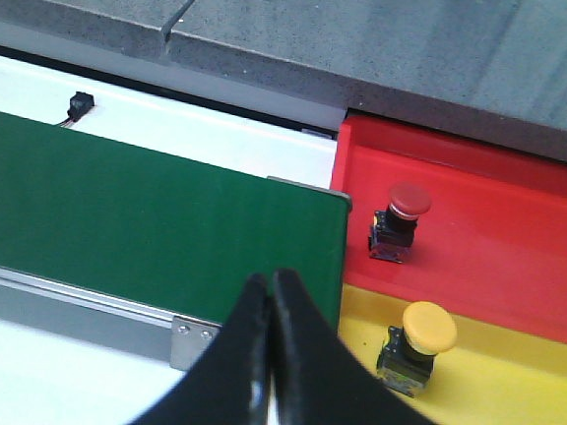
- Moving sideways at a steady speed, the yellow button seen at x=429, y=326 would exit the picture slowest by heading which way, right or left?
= left
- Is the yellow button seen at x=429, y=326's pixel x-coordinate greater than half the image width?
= yes
